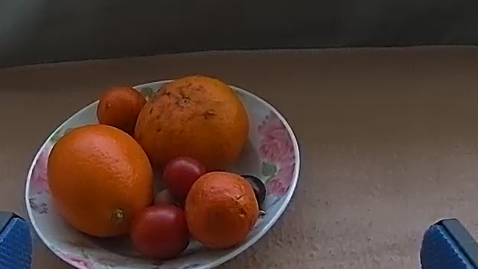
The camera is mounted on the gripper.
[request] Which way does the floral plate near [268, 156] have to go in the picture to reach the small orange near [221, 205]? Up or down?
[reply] down
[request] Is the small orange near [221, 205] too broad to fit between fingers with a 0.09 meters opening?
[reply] No.
